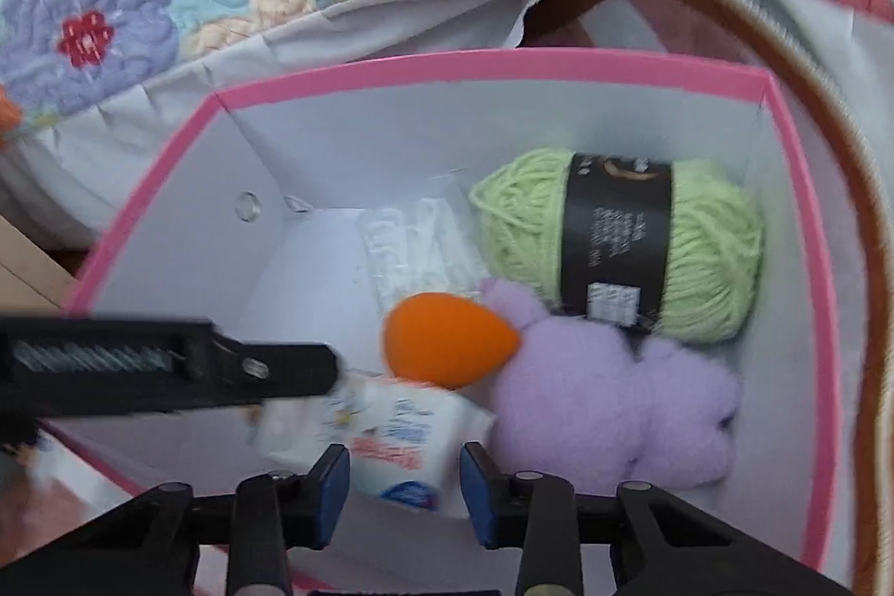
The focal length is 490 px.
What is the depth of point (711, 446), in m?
0.156
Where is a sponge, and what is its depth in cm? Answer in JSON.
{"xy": [439, 338], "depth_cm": 18.6}
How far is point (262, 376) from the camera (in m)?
0.131
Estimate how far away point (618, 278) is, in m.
0.169
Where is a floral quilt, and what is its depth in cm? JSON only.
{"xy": [117, 5], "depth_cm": 23.8}
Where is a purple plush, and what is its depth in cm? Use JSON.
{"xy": [596, 416], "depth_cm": 16.8}
